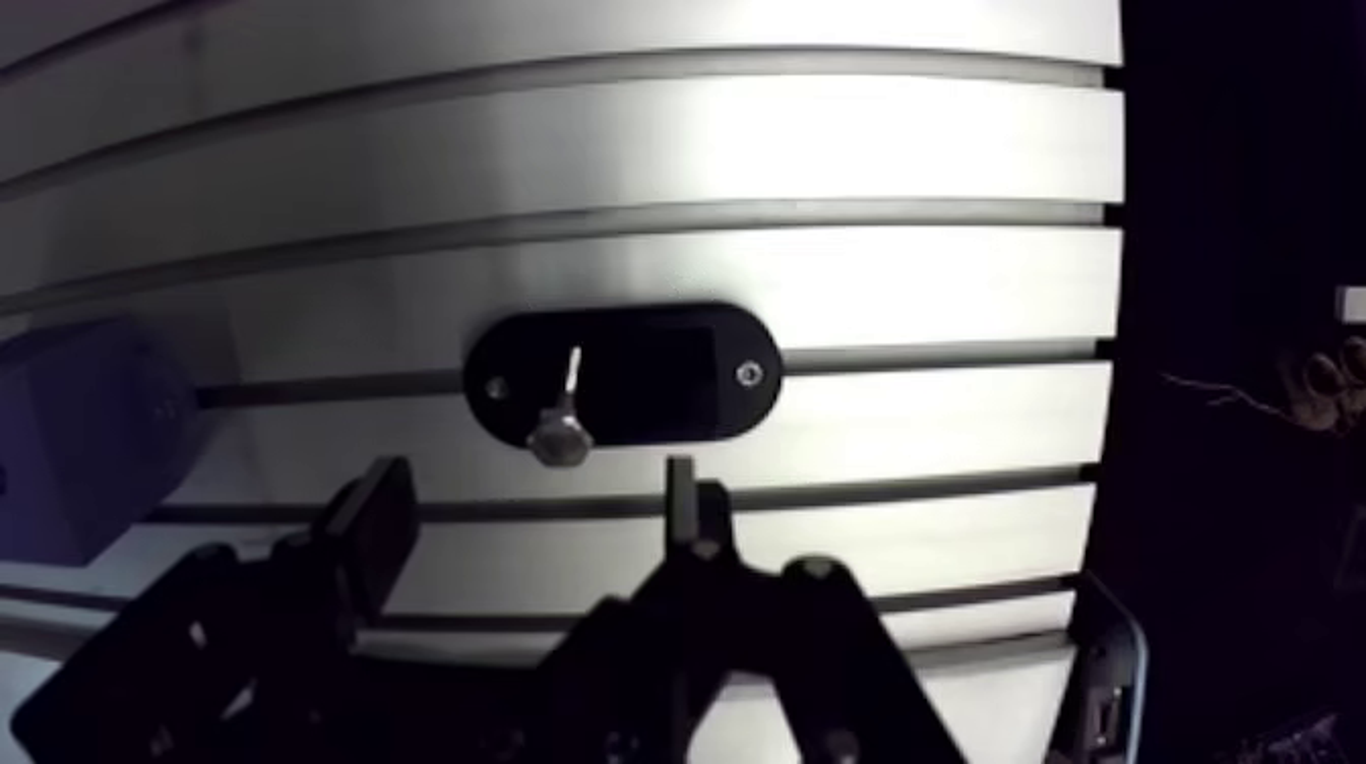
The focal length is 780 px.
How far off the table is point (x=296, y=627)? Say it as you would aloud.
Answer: sixteen centimetres
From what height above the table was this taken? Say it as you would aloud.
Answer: twenty-five centimetres
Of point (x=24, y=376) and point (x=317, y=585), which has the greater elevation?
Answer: point (x=317, y=585)
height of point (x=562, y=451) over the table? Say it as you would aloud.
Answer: five centimetres
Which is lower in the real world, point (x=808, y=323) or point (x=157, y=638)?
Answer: point (x=808, y=323)
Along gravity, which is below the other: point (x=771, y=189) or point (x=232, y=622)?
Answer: point (x=771, y=189)
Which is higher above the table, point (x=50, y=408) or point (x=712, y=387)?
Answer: point (x=50, y=408)
